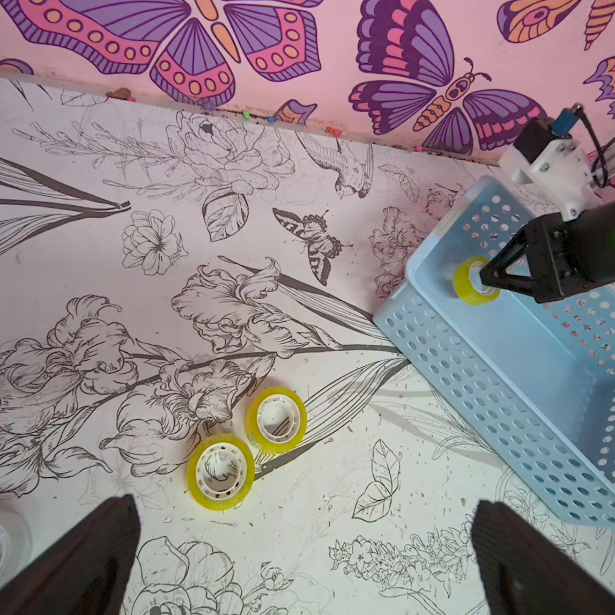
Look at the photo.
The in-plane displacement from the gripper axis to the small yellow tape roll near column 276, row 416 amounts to 26 mm left and 119 mm down.
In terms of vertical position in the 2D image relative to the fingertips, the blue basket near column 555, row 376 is further up.
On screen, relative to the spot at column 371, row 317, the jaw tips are lower.
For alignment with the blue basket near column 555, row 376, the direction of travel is right.
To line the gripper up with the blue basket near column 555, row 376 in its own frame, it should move 294 mm right and 165 mm down.
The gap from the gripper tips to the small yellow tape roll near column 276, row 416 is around 210 mm.
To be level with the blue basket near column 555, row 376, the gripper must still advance 287 mm.
